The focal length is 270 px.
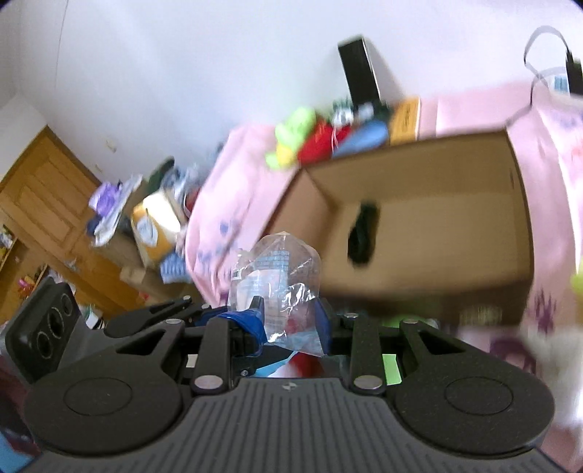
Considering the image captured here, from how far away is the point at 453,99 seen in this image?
1.565 feet

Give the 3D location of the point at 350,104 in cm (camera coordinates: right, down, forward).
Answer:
(13.7, -31.4, 57.4)

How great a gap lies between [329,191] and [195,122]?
747 millimetres

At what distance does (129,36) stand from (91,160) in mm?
1460

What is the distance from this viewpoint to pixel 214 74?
714mm

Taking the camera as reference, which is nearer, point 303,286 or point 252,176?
point 303,286

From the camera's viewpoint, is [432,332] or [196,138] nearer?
[432,332]

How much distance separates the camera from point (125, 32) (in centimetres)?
62.4

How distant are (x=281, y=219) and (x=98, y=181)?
92.76 inches

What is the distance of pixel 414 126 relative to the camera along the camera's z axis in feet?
1.59

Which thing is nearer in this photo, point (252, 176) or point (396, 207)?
point (396, 207)

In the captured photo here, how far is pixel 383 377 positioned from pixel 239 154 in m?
0.80

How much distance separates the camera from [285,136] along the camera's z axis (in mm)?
618

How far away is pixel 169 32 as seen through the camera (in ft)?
1.98

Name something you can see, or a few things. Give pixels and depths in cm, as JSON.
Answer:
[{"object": "brown box", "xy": [419, 218], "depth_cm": 36.3}]

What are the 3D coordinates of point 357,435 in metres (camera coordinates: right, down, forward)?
(0.012, 0.037, 0.040)

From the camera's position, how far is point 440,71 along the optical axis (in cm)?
45.7

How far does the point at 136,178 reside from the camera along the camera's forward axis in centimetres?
107.3
